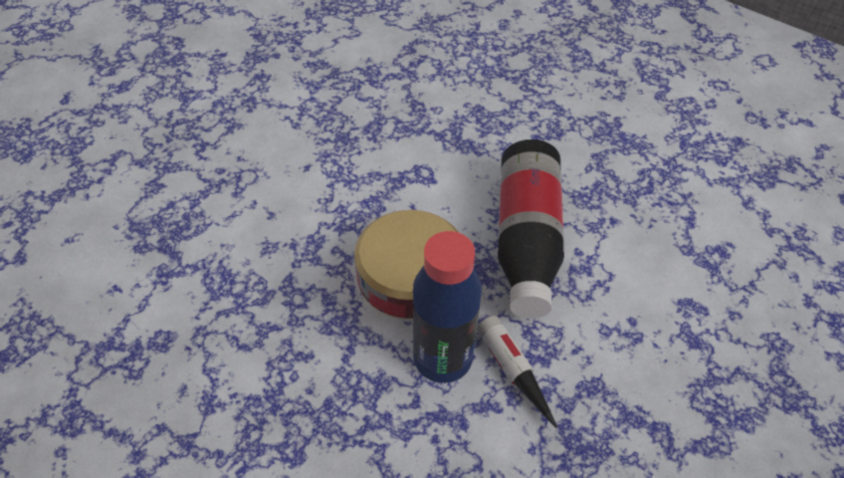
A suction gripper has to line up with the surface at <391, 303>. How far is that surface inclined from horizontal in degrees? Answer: 90°
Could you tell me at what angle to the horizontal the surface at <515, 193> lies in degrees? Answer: 37°
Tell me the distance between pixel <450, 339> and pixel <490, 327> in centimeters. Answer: 6.5 cm
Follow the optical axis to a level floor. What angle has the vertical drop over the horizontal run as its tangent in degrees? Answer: 52°
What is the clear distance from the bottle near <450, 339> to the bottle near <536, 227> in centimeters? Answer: 3.4 cm
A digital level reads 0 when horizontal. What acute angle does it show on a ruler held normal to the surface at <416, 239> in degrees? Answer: 90°
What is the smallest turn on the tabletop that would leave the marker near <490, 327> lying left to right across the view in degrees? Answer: 63°
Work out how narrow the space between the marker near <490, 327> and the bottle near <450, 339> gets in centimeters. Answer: 0.8 cm
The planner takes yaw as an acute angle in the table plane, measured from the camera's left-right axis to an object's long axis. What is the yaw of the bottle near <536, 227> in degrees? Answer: 85°
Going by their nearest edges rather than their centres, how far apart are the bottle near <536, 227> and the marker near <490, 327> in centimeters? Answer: 1.1 cm
